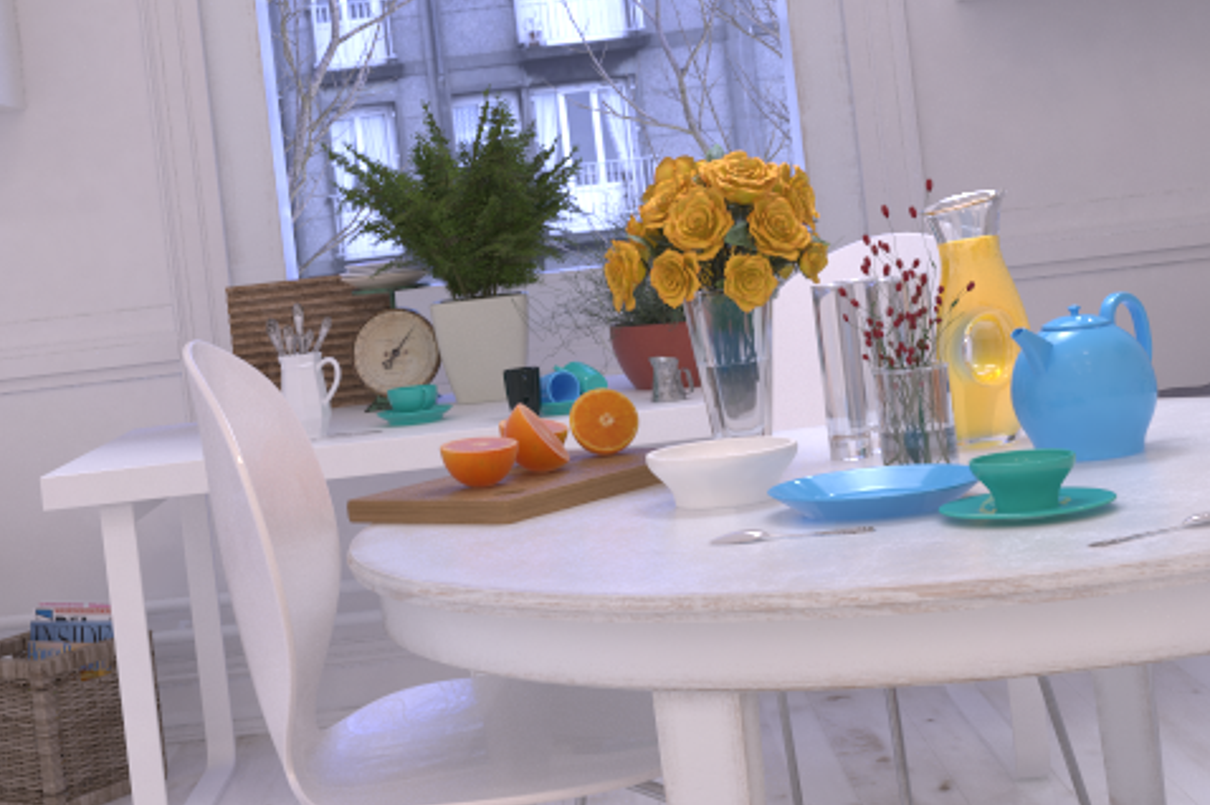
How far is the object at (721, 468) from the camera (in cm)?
216.8
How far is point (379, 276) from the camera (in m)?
3.900
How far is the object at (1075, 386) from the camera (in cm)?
220.7
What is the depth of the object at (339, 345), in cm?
402.4
